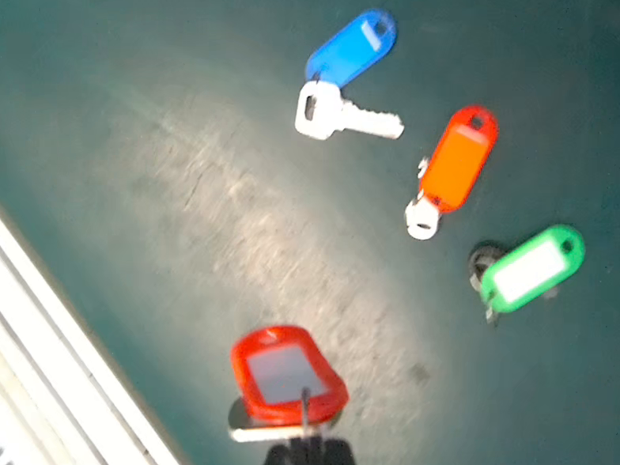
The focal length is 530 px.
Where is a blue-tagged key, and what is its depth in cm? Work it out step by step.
Position in the image: (366, 37)
Opposite edges: (318, 78), (393, 19)
Size in the image = sqrt((393 - 318)^2 + (78 - 19)^2) = 95 px
Real size ≈ 4.4 cm
Depth = focal length * real size / size in the image = 530 * 4.4 / 95 = 24.5 cm
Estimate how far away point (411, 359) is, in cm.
27.0
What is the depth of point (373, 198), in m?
0.268
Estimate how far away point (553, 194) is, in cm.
24.4
